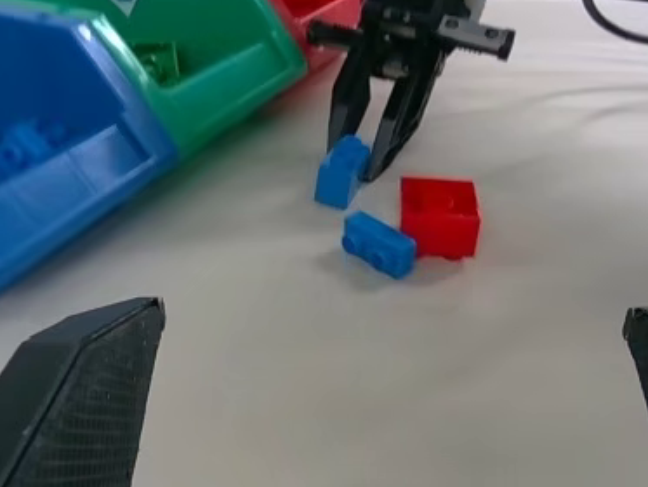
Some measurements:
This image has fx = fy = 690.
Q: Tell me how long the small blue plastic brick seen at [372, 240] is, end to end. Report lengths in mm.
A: 32 millimeters
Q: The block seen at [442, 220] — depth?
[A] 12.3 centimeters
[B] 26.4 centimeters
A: [B]
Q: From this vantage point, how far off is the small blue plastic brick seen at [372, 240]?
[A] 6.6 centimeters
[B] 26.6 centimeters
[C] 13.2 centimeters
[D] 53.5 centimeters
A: [B]
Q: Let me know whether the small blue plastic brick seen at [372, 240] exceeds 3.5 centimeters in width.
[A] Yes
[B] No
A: [B]
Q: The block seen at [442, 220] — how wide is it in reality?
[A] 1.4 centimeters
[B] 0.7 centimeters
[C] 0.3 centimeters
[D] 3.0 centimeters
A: [D]
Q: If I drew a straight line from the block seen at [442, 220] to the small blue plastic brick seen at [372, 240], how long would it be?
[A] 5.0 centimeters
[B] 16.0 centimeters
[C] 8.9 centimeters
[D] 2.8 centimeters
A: [D]
